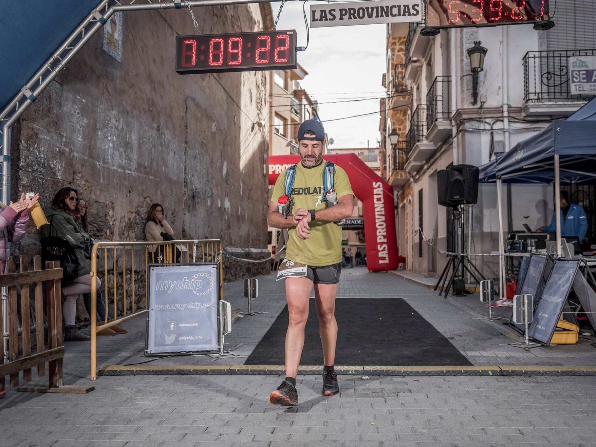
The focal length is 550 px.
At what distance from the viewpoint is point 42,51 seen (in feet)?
18.9

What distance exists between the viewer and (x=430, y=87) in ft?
54.5

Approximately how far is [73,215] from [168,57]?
550 cm

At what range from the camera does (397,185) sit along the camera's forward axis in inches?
1124

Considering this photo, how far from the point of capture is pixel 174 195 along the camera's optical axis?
37.2 feet

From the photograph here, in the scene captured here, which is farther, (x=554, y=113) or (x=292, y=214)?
(x=554, y=113)

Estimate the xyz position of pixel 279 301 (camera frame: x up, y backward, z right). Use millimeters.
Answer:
(-1516, -10609, -357)

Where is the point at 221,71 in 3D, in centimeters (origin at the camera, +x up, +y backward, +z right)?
(219, -792, -111)

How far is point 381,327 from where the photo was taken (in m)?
7.24

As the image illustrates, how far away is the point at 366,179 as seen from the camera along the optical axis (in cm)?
2124

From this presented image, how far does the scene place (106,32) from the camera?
27.4 ft

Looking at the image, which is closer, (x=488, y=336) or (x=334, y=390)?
(x=334, y=390)

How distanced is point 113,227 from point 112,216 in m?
0.16

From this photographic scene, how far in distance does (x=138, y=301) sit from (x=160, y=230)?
1.27m

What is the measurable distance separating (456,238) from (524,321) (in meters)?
7.02

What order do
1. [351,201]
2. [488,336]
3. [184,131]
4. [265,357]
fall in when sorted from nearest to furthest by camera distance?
[351,201], [265,357], [488,336], [184,131]

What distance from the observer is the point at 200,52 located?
7895 mm

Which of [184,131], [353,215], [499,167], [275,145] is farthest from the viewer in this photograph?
[353,215]

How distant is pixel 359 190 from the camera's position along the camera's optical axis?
21.5 m

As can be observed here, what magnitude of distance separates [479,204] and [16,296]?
1146 centimetres

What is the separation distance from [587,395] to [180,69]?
648cm

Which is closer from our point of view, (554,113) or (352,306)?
(352,306)

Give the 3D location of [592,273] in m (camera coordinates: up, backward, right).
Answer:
(-0.64, -6.87, 3.72)
